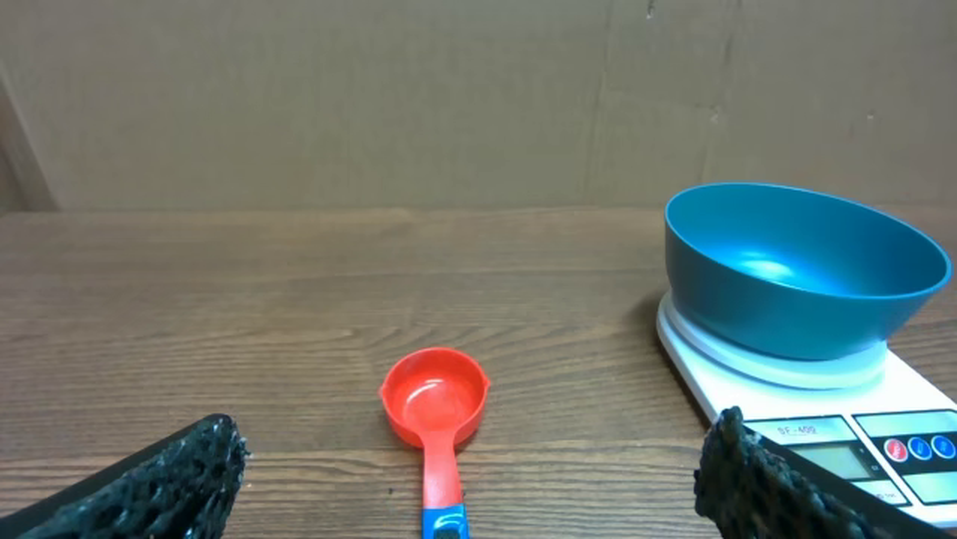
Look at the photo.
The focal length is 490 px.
Q: which way does the bowl seen at (805, 274) move in the image to get to the scale seen at (856, 412), up or down?
(A) down
(B) up
A: (A)
Q: Which way, right or left, must a person slide the scale seen at (856, 412) in this image to put it in line with the gripper?
(A) left
(B) right
A: (A)
Q: Along the horizontal axis, is the bowl seen at (805, 274) to the left of the gripper?
(A) No
(B) Yes
A: (A)
Q: So if the arm pushes the gripper 20 cm forward, do the fingertips end up past the bowl seen at (805, 274) or not?
(A) No
(B) Yes
A: (A)
